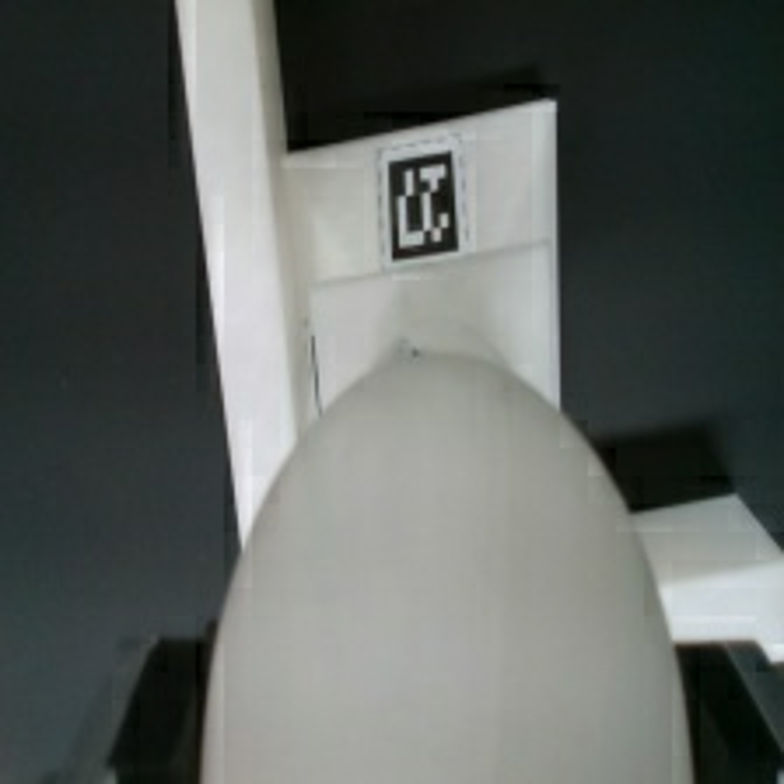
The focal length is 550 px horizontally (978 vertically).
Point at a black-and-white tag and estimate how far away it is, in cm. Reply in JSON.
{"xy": [421, 187], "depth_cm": 17.0}
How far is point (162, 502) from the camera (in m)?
0.204
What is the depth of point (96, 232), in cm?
18.8
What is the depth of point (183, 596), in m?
0.211
